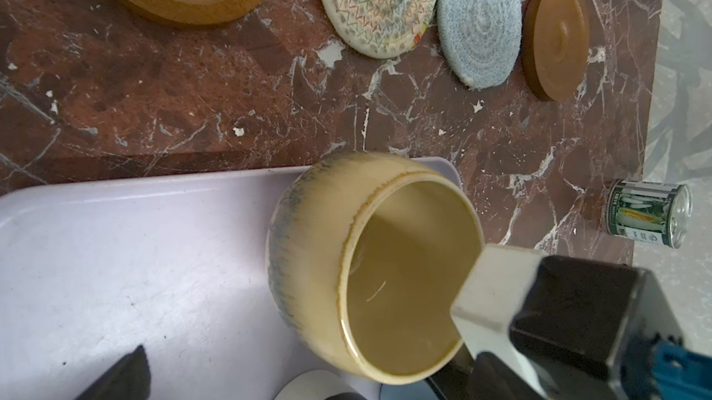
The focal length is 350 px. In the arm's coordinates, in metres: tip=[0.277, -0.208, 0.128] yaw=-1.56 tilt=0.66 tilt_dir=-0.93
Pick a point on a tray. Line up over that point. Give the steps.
Tray: pixel (79, 270)
Spot straight below the gripper: (197, 254)
Offset right in the image ≈ -0.054 m
Offset up in the image ≈ 0.002 m
Image right, in the arm's axes = (cos(yaw), sin(yaw)) = (cos(-1.56), sin(-1.56)) = (0.011, -1.000)
Image up, in the arm's axes = (-sin(yaw), cos(yaw)) = (1.000, 0.011)
Move = offset right × image right + offset up × image up = -0.054 × (0.011, -1.000) + 0.002 × (1.000, 0.011) = (0.001, 0.054) m
Target = tip + move = (0.277, -0.208) + (0.001, 0.054) = (0.278, -0.154) m
Length of the move = √(0.001² + 0.054²) = 0.054 m
Lined up already (within 0.02 m)? 0.054 ≥ 0.02, so no
